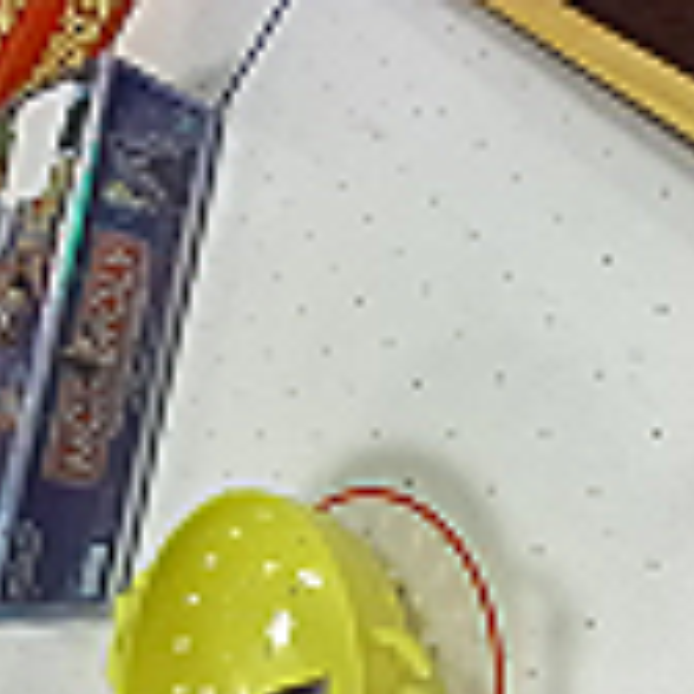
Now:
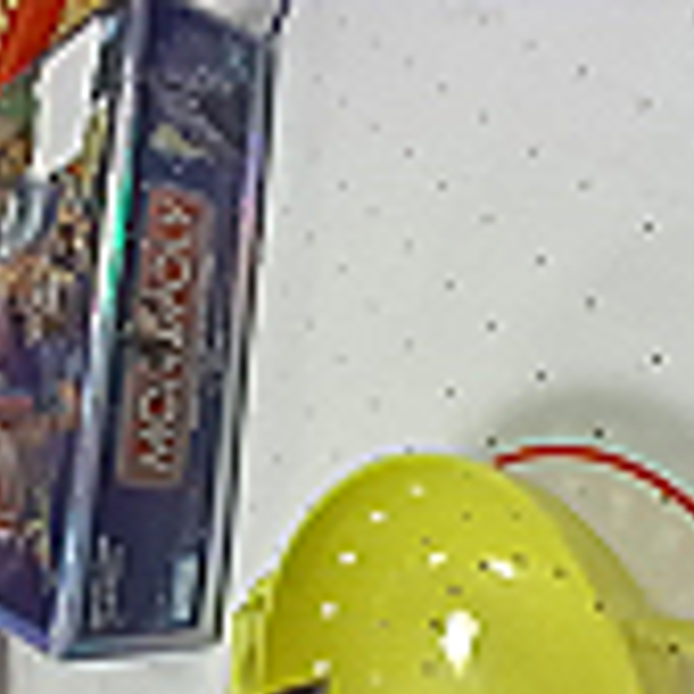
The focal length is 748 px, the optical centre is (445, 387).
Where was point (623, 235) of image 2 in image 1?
[444, 336]
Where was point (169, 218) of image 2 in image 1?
[112, 259]
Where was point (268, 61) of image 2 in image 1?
[217, 128]
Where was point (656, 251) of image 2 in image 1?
[462, 353]
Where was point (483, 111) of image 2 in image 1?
[366, 213]
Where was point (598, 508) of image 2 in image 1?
[401, 541]
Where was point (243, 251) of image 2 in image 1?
[175, 290]
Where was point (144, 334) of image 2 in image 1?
[80, 356]
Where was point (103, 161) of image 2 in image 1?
[60, 204]
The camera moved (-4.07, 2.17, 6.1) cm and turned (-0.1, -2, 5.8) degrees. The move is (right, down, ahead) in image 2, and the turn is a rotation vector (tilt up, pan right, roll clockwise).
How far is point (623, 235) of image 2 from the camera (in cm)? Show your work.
In image 1: (444, 336)
Lens distortion: small
Corrected for the turn = (444, 336) rotated by (0.1, 2, -5.8) degrees = (465, 334)
Shift in x = 465 - 623 = -158 px
Pixels from centre = 465 - 445 = 20 px
Depth = (focal length * move right - pixels from centre * move ahead) / shift = (748 * (-4.07) - 20 * 6.1) / (-158) = (-3044.36 - 122) / (-158) = -3166.36 / (-158) = 20.0 cm
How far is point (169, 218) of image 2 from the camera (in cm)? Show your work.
In image 1: (112, 259)
Lens distortion: small
Corrected for the turn = (112, 259) rotated by (0.1, 2, -5.8) degrees = (132, 292)
Shift in y = 292 - 218 = 74 px
Pixels from centre = 292 - 387 = -95 px
Depth = (focal length * move down - pixels from centre * move ahead) / shift = (748 * 2.17 - (-95) * 6.1) / 74 = (1623.16 - (-579.5)) / 74 = 2202.66 / 74 = 29.8 cm
